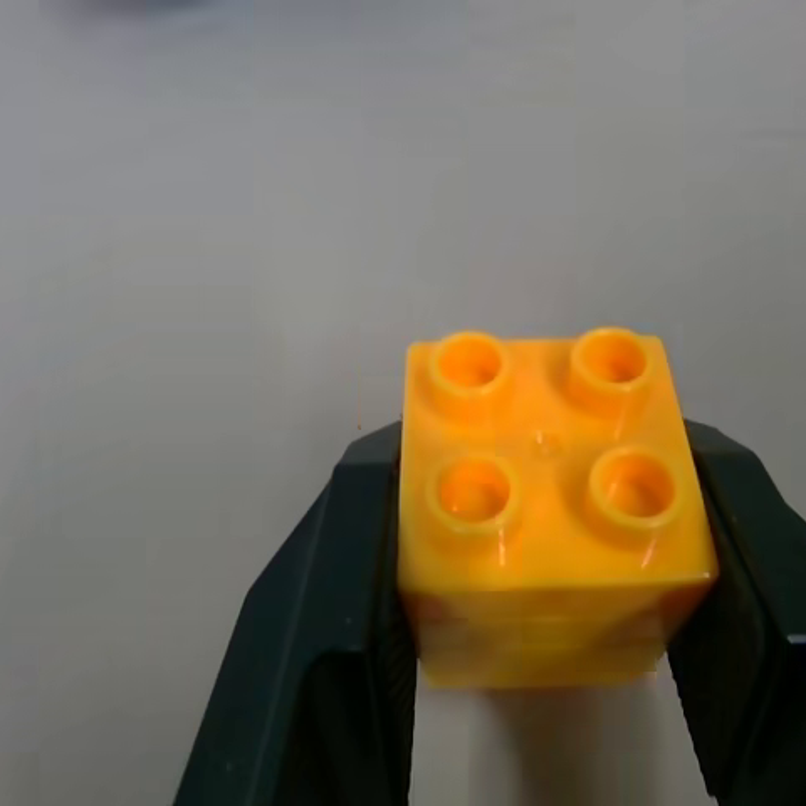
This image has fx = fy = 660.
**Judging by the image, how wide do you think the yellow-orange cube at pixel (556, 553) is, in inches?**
1.2 in

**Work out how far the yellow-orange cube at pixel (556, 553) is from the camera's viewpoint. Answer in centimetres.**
6.7 cm

